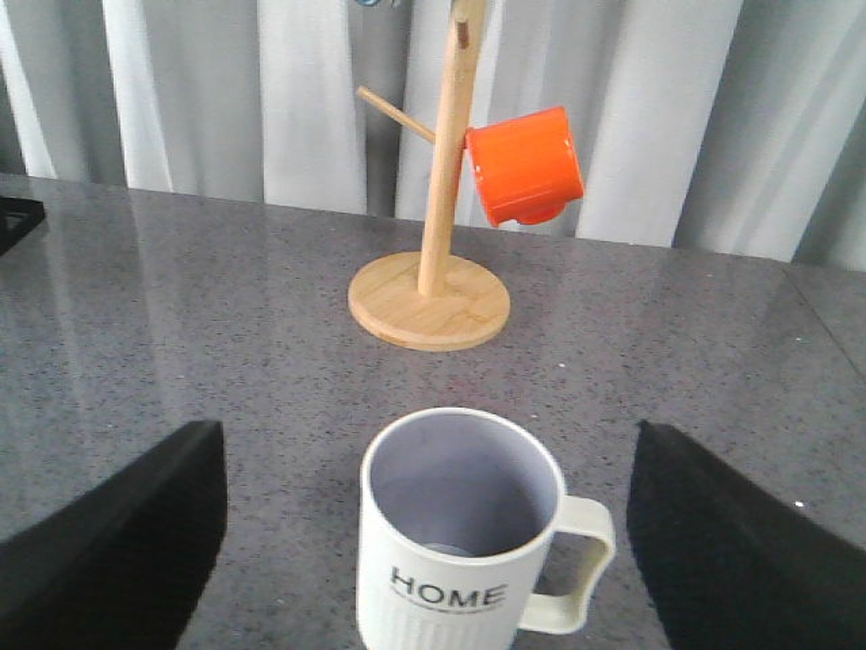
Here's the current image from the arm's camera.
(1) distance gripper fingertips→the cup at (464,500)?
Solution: 222 millimeters
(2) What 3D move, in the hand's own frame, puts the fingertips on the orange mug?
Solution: right by 58 millimeters, up by 10 millimeters, forward by 355 millimeters
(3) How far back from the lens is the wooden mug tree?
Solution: 530 millimeters
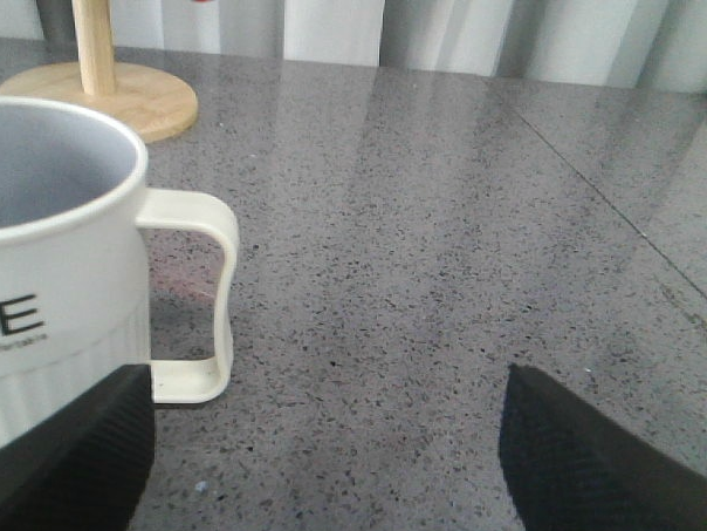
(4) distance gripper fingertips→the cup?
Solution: 141 millimeters
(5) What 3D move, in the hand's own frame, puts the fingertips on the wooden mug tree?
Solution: left by 135 millimeters, up by 40 millimeters, forward by 324 millimeters
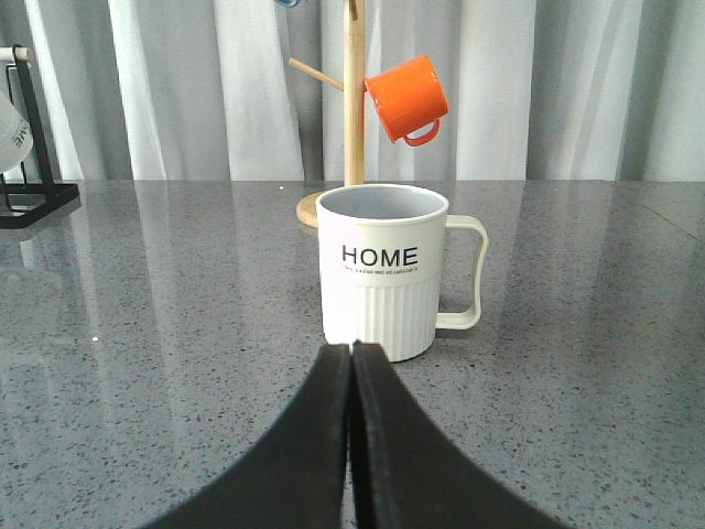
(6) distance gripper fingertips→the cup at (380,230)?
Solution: 190 millimeters
